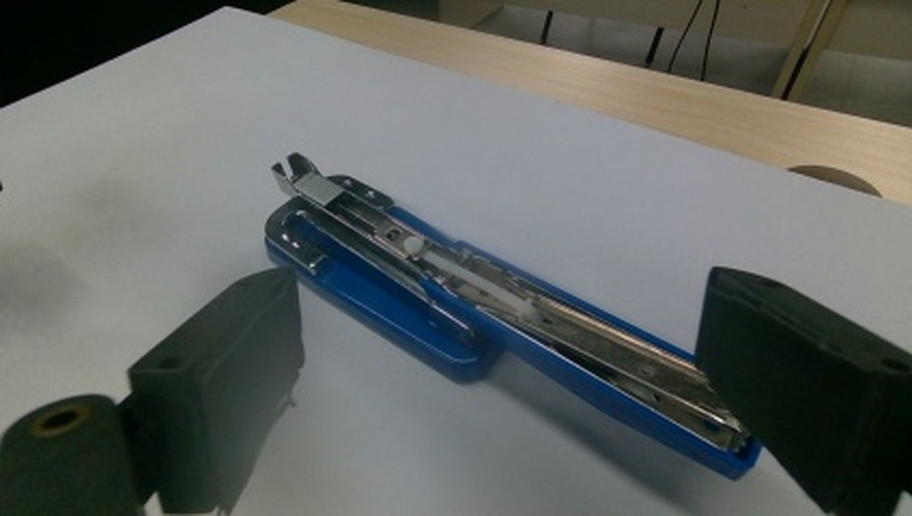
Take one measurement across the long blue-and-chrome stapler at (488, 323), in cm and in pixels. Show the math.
Actual span ≈ 21.1 cm
Edges: (276, 212), (754, 463)
Span in the image = √((754 − 276)² + (463 − 212)²) = 540 px
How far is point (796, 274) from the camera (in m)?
0.192
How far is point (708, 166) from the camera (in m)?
0.241
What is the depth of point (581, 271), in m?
0.206
